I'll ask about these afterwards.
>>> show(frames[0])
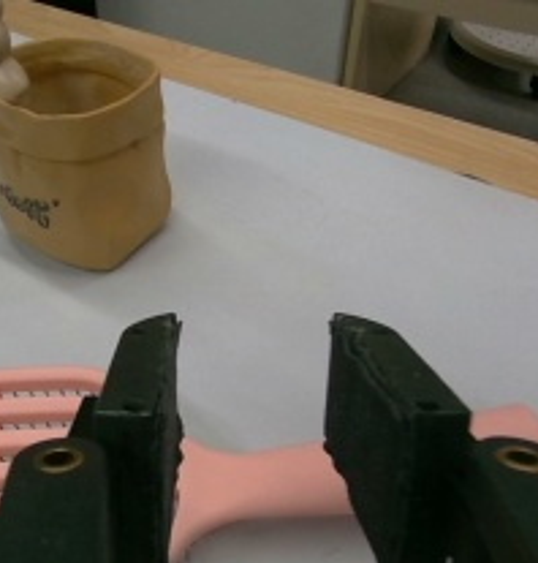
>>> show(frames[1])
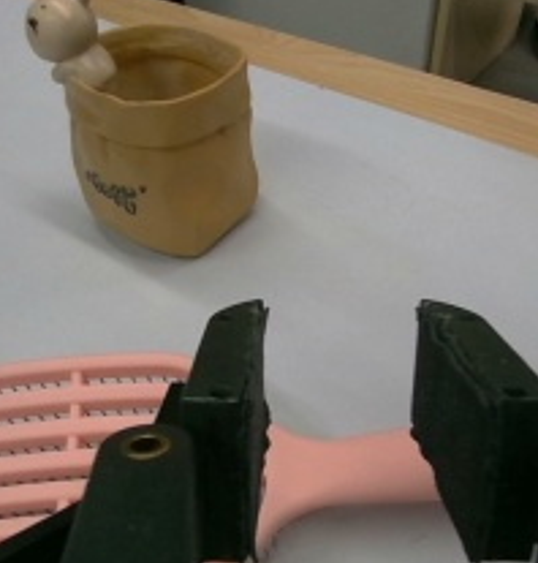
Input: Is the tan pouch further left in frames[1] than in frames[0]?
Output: no
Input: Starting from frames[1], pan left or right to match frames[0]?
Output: right
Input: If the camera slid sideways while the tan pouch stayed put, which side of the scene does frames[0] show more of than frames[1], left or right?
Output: right
